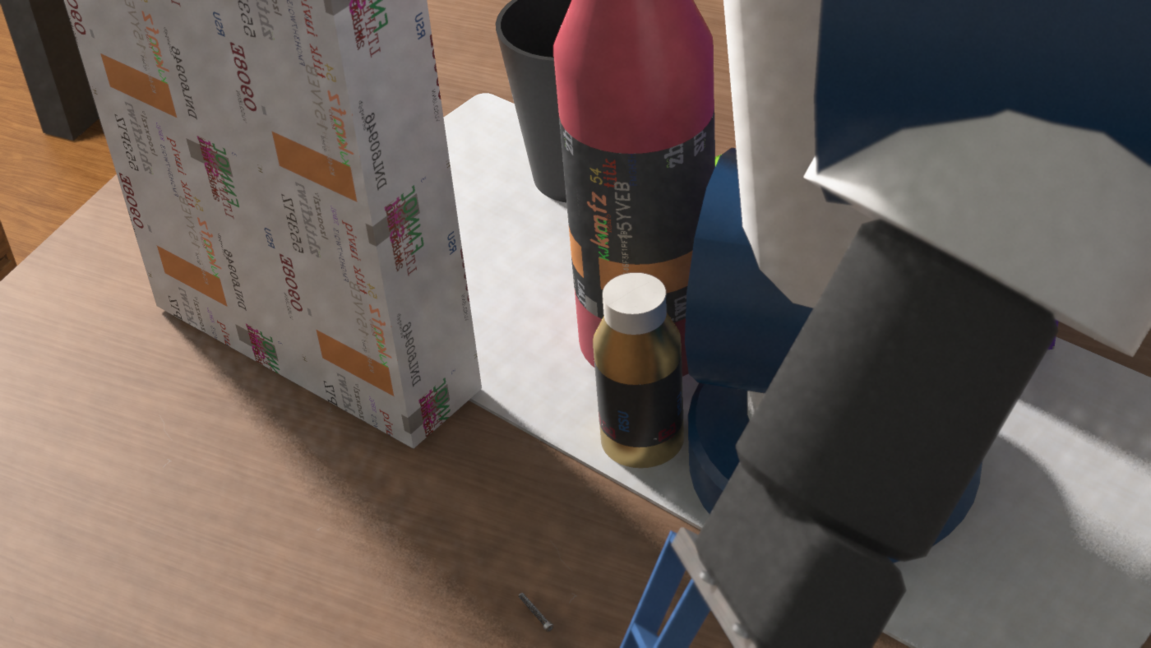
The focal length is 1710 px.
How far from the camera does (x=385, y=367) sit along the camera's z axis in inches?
33.46

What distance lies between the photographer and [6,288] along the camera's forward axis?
1.006 m

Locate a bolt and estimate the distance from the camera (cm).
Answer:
[537,613], 79.3 cm

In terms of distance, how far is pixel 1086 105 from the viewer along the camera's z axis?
34.3 cm

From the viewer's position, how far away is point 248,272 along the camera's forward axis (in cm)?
88.6

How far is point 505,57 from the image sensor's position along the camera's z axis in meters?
0.974

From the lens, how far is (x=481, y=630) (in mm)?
793

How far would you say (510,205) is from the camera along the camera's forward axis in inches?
40.54

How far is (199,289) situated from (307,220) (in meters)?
0.143

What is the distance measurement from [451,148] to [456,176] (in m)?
0.030

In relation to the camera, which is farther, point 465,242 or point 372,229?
point 465,242

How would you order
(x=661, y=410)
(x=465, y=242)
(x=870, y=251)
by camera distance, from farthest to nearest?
(x=465, y=242) → (x=661, y=410) → (x=870, y=251)

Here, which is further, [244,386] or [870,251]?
[244,386]

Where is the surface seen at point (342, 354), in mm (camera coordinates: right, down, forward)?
(-119, 15, 871)

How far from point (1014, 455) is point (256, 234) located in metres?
0.394

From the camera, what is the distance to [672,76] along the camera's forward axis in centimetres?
78.4

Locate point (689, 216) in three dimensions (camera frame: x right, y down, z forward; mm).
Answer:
(56, -53, 842)

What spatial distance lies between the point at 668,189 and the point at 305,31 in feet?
0.641
